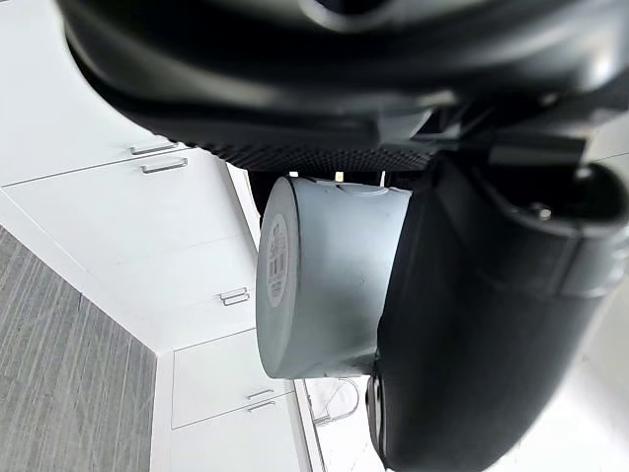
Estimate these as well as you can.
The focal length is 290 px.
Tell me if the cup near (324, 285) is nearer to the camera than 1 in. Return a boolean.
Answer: False
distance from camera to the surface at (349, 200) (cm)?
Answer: 9.4
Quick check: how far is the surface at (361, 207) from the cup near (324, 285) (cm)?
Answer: 2.8
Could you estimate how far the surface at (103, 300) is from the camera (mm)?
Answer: 1312
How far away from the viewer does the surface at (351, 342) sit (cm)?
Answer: 8.6
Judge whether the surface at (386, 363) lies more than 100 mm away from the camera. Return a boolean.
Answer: False
